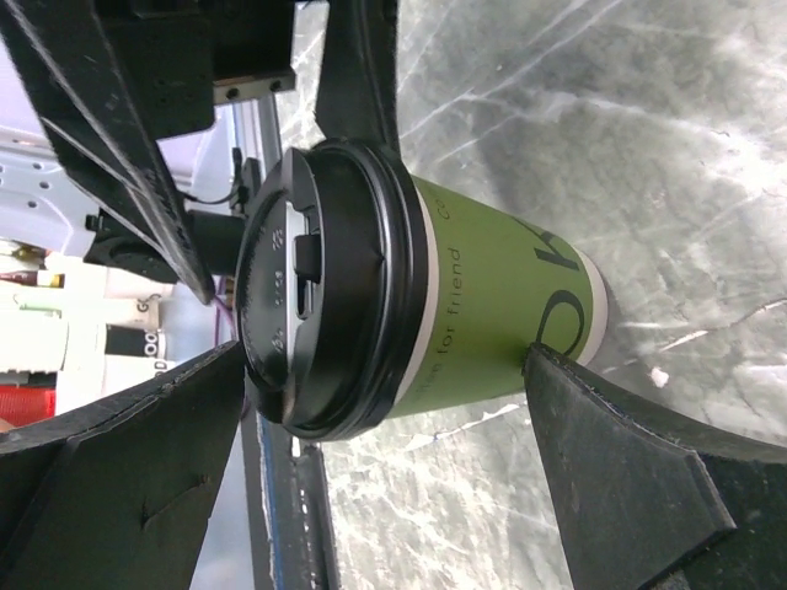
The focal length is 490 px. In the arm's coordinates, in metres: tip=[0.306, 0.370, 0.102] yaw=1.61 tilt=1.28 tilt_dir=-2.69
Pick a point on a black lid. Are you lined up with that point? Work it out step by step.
Black lid: pixel (332, 285)
Going straight down, the gripper lands at: (560, 361)
Offset right in the image ≈ 0.031 m, after correcting for the viewing angle (in raw pixels, the point is left of the landing spot)
Offset up in the image ≈ 0.011 m
Image right, in the arm's axes = (cos(yaw), sin(yaw)) = (cos(1.61), sin(1.61)) = (-0.039, 0.999)
Image up, in the arm's axes = (-sin(yaw), cos(yaw)) = (-0.999, -0.039)
Move = offset right × image right + offset up × image up = 0.031 × (-0.039, 0.999) + 0.011 × (-0.999, -0.039) = (-0.012, 0.031) m
Goal = tip + move = (0.306, 0.370) + (-0.012, 0.031) = (0.294, 0.401) m
Distance to move = √((-0.012)² + 0.031²) = 0.033 m
Lined up (within 0.02 m)? 0.033 ≥ 0.02, so no
